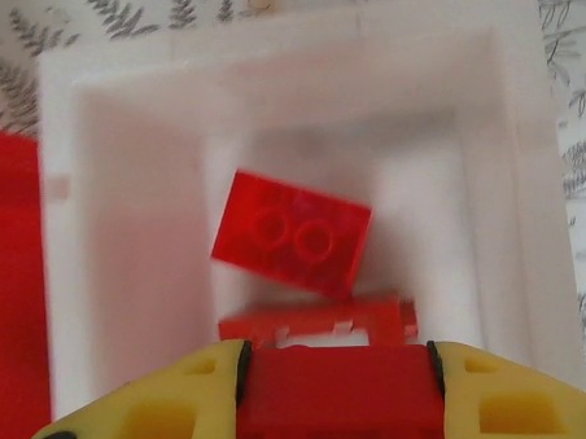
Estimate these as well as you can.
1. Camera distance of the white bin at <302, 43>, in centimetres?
11.8 centimetres
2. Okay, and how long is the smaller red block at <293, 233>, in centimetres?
4.7 centimetres
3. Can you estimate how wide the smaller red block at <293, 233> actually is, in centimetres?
3.1 centimetres
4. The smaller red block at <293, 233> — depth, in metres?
0.164 metres
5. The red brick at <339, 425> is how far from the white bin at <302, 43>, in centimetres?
8.3 centimetres
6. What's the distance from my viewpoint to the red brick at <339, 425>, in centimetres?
6.4 centimetres
